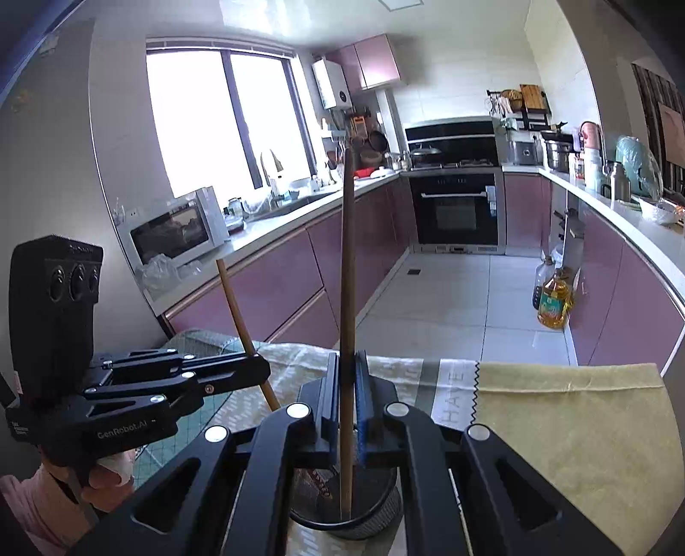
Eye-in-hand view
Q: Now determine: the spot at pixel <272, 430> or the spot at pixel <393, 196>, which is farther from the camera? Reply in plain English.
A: Depth comparison of the spot at pixel <272, 430> and the spot at pixel <393, 196>: the farther is the spot at pixel <393, 196>.
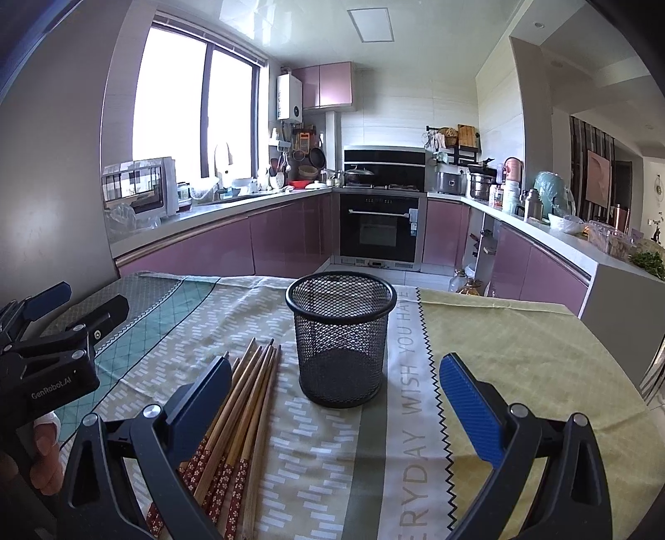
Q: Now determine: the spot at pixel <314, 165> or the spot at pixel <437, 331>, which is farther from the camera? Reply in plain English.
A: Depth comparison of the spot at pixel <314, 165> and the spot at pixel <437, 331>: the farther is the spot at pixel <314, 165>.
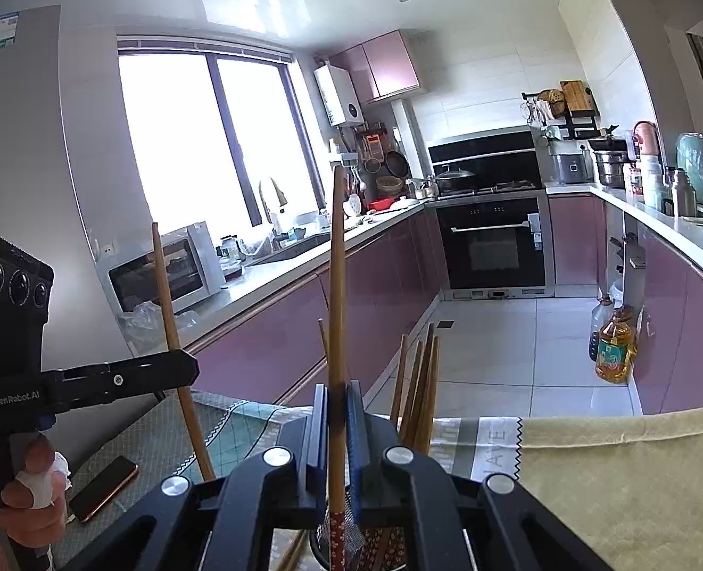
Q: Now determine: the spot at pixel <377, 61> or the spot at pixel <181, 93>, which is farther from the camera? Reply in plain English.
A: Depth comparison of the spot at pixel <377, 61> and the spot at pixel <181, 93>: the farther is the spot at pixel <377, 61>.
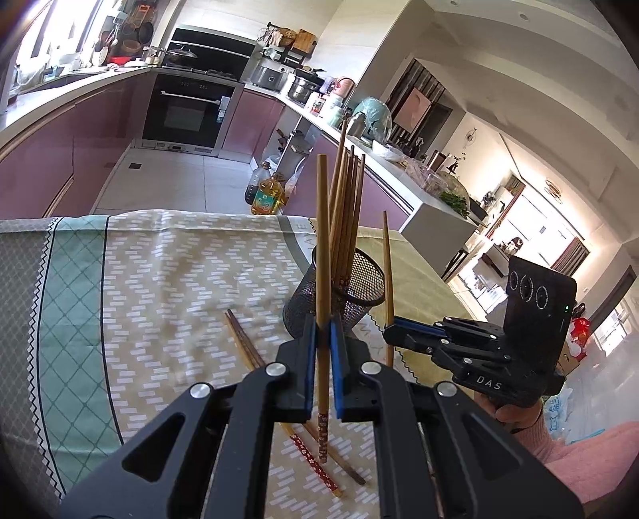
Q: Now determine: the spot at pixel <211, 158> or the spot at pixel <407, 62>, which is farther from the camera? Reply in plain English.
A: Depth comparison of the spot at pixel <211, 158> and the spot at pixel <407, 62>: the farther is the spot at pixel <407, 62>.
